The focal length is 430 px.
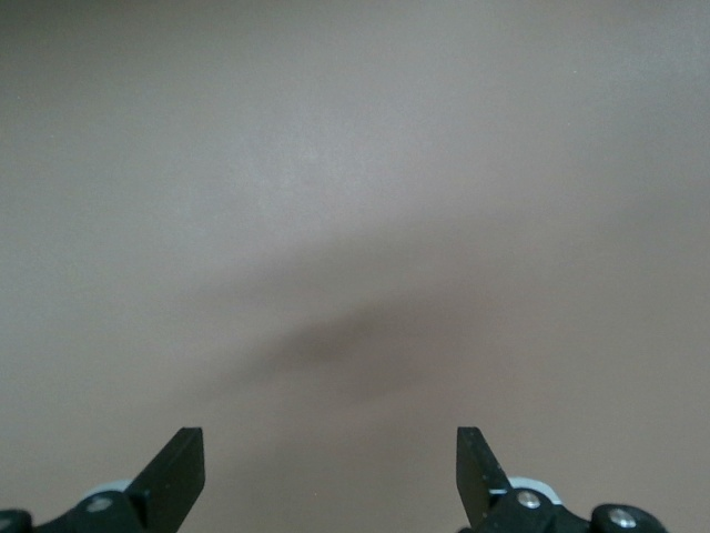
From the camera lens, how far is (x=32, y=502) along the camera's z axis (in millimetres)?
380

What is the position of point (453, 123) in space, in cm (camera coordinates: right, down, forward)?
(8.1, -12.7, 36.8)

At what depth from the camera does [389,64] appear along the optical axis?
35.7 centimetres

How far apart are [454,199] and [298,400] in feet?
0.745

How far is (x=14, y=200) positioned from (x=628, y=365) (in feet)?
1.855

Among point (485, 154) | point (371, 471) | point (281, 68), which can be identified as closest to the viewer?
point (281, 68)

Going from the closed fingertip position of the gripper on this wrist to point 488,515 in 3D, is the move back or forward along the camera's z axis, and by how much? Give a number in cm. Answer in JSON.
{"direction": "back", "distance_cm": 6.5}

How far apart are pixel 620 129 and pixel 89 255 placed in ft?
1.557

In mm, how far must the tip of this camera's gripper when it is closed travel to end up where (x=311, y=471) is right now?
269

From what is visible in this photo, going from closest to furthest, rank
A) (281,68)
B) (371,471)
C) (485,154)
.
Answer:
1. (281,68)
2. (485,154)
3. (371,471)

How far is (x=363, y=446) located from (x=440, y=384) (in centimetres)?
9.3

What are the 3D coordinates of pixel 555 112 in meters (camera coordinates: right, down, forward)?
(0.173, -0.139, 0.375)

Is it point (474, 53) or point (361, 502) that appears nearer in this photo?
point (474, 53)

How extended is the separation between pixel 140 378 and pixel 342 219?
0.735 ft

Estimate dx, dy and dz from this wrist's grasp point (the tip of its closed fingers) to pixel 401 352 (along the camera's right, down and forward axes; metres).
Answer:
(0.049, 0.012, 0.228)

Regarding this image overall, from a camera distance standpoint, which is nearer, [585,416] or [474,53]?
[474,53]

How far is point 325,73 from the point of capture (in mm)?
353

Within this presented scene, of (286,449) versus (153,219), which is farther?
(286,449)

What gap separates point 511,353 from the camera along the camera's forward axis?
402mm

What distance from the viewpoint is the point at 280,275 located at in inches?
14.65

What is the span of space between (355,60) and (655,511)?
0.531 meters

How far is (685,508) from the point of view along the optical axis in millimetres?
445

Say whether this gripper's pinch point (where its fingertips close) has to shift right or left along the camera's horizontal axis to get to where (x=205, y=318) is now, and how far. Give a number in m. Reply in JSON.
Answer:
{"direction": "left", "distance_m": 0.122}

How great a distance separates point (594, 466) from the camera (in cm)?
42.8

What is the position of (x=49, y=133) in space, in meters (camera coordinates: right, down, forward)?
(-0.246, -0.110, 0.340)

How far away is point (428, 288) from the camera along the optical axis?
1.267 ft

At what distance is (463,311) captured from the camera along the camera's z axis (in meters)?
0.392
